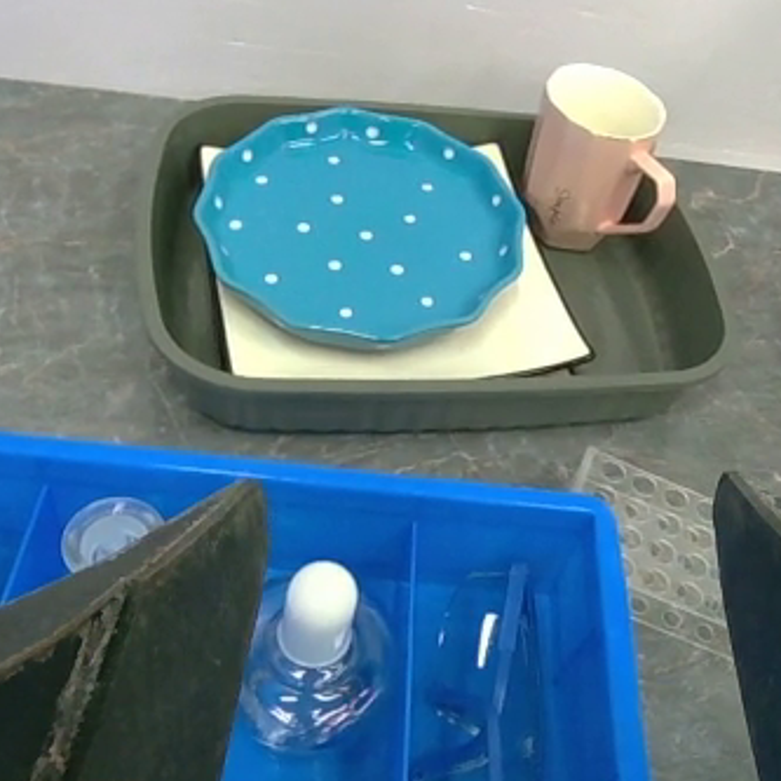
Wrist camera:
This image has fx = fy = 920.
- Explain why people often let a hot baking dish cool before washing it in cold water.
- A sudden change in temperature can make the dish crack or warp.
- Tell me: the dark tray at (653, 327) or the blue bin at (629, 761), which is nearer the camera?
- the blue bin
- Tell me how wide the white stopper at (308, 648) is.
- around 2.6 centimetres
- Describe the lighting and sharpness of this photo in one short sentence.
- The scene is evenly and brightly lit, but the image is slightly soft.
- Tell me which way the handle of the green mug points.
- The mug is pink; its handle points right.
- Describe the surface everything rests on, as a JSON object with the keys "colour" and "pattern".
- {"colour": "dark grey", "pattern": "marbled"}
